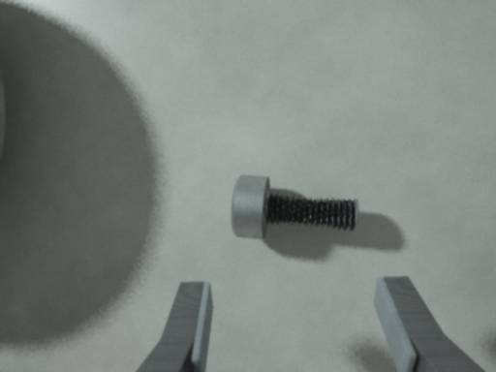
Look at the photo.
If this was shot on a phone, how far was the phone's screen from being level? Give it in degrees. 10 degrees
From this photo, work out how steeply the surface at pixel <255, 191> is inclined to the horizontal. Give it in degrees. 36 degrees
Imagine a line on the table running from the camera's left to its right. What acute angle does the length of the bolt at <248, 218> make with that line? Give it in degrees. 4 degrees
